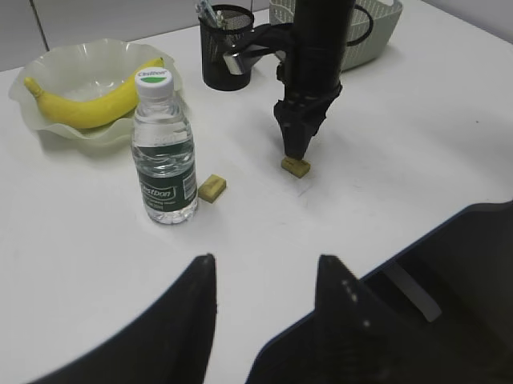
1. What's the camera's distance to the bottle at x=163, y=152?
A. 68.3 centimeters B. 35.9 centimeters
B
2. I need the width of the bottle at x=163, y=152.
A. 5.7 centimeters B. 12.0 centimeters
A
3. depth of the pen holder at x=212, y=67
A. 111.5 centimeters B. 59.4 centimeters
B
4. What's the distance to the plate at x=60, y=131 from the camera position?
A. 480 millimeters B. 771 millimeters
A
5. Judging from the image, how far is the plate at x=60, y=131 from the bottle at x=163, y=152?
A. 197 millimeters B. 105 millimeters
A
